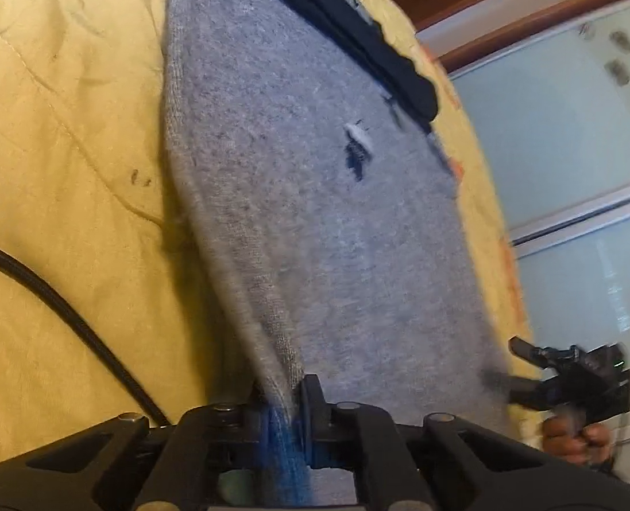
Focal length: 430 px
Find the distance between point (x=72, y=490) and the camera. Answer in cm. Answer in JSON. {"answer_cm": 5}
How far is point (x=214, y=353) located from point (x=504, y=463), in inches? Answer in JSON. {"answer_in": 4}
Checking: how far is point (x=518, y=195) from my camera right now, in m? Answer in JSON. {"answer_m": 1.25}
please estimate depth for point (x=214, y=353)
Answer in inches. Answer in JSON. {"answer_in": 6}
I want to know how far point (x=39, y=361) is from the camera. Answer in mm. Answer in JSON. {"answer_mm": 96}
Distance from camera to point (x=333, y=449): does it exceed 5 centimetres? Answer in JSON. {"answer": true}
